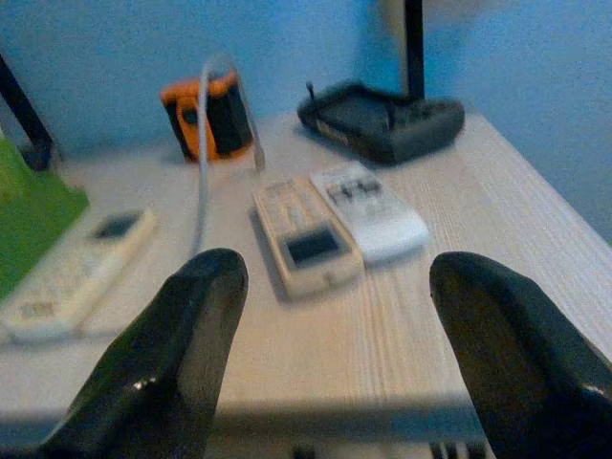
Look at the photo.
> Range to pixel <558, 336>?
Roughly 62 millimetres.
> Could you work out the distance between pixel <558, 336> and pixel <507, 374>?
Roughly 11 millimetres.
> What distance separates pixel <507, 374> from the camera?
Roughly 67 millimetres.
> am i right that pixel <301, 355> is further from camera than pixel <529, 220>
Nope.
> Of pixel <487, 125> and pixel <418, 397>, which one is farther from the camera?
Pixel <487, 125>.
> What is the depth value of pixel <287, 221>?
Roughly 315 millimetres.
